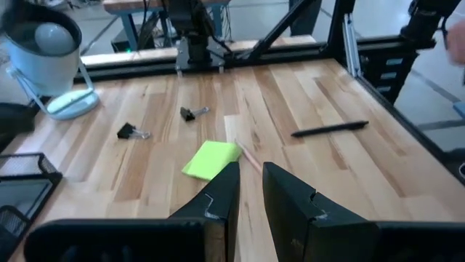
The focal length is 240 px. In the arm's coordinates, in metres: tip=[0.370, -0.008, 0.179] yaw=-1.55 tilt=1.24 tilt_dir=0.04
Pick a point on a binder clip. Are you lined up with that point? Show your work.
Binder clip: at (128, 132)
Going straight down, the gripper lands: below the picture
Error right in the picture ≈ -0.224 m
Error up in the picture ≈ 0.272 m
Picture right, in the arm's axes = (cos(yaw), sin(yaw)) = (cos(-1.55), sin(-1.55)) = (0.021, -1.000)
Picture up, in the arm's axes = (-sin(yaw), cos(yaw)) = (1.000, 0.021)
Move = error right * picture right + error up * picture up = -0.224 * (0.021, -1.000) + 0.272 * (1.000, 0.021) = (0.267, 0.230) m
Goal = tip + move = (0.370, -0.008) + (0.267, 0.230) = (0.637, 0.222) m
Distance to move = sqrt(0.267^2 + 0.230^2) = 0.352 m
Lined up (within 0.02 m)? 0.352 >= 0.02, so no
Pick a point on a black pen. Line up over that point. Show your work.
Black pen: at (354, 126)
Going straight down, the gripper lands: below the picture
Error right in the picture ≈ 0.191 m
Error up in the picture ≈ 0.260 m
Picture right, in the arm's axes = (cos(yaw), sin(yaw)) = (cos(-1.55), sin(-1.55)) = (0.021, -1.000)
Picture up, in the arm's axes = (-sin(yaw), cos(yaw)) = (1.000, 0.021)
Move = error right * picture right + error up * picture up = 0.191 * (0.021, -1.000) + 0.260 * (1.000, 0.021) = (0.264, -0.186) m
Goal = tip + move = (0.370, -0.008) + (0.264, -0.186) = (0.634, -0.194) m
Distance to move = sqrt(0.264^2 + (-0.186)^2) = 0.323 m
Lined up already (within 0.02 m)? 0.323 >= 0.02, so no
